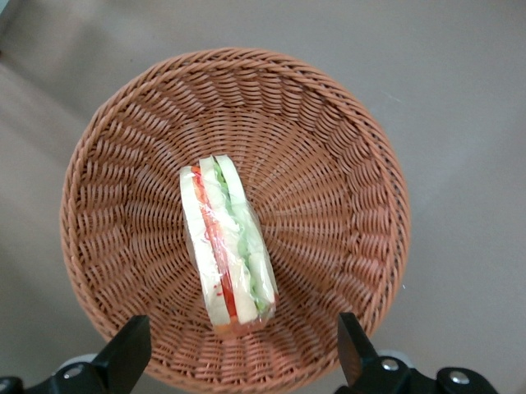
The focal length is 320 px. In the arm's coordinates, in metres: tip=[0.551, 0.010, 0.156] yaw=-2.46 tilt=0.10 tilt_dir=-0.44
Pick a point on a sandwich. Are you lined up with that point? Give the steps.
Sandwich: pixel (228, 247)
Going straight down, the gripper lands at: (250, 273)
Error right in the image ≈ -0.016 m
Error up in the image ≈ 0.015 m
Image right, in the arm's axes = (cos(yaw), sin(yaw)) = (cos(-2.46), sin(-2.46)) = (-0.777, -0.630)
Image up, in the arm's axes = (-sin(yaw), cos(yaw)) = (0.630, -0.777)
Move = error right · image right + error up · image up = -0.016 · (-0.777, -0.630) + 0.015 · (0.630, -0.777) = (0.022, -0.002) m
Goal = tip + move = (0.551, 0.010) + (0.022, -0.002) = (0.573, 0.008) m
Distance to move = √(0.022² + (-0.002)²) = 0.022 m
Lined up (within 0.02 m)? 0.022 ≥ 0.02, so no
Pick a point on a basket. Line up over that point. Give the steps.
Basket: pixel (345, 164)
Going straight down, the gripper lands at: (250, 273)
Error right in the image ≈ 0.082 m
Error up in the image ≈ 0.075 m
Image right, in the arm's axes = (cos(yaw), sin(yaw)) = (cos(-2.46), sin(-2.46)) = (-0.777, -0.630)
Image up, in the arm's axes = (-sin(yaw), cos(yaw)) = (0.630, -0.777)
Move = error right · image right + error up · image up = 0.082 · (-0.777, -0.630) + 0.075 · (0.630, -0.777) = (-0.016, -0.110) m
Goal = tip + move = (0.551, 0.010) + (-0.016, -0.110) = (0.535, -0.100) m
Distance to move = √((-0.016)² + (-0.110)²) = 0.111 m
Already lined up (within 0.02 m)? 0.111 ≥ 0.02, so no
